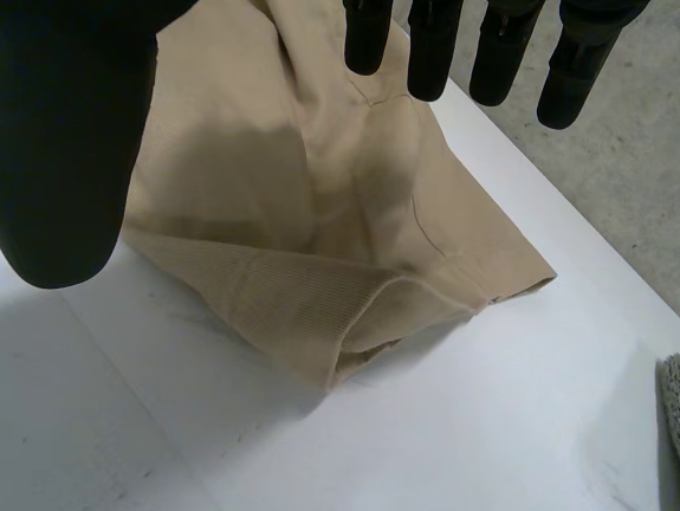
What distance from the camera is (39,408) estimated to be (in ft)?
0.37

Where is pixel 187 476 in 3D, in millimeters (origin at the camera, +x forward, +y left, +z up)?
(123, 40, -57)

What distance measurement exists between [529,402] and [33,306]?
214 millimetres

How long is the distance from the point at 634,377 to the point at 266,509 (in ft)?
0.98

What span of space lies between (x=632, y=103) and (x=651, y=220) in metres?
0.13

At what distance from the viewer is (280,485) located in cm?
13.4

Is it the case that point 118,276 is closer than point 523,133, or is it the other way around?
point 118,276

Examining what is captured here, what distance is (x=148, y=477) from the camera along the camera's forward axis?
11.7cm

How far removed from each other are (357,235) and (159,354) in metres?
0.12

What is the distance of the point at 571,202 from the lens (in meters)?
0.55

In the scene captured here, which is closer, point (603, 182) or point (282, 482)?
point (282, 482)

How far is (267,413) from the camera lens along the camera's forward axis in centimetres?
14.6

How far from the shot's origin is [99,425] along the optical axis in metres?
0.12

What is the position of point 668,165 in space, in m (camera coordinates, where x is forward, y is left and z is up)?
(0.491, -0.356, 0.098)

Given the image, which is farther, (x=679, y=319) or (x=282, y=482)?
(x=679, y=319)

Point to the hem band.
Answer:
(296, 299)

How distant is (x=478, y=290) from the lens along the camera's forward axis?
26.3cm

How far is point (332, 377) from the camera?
164 mm
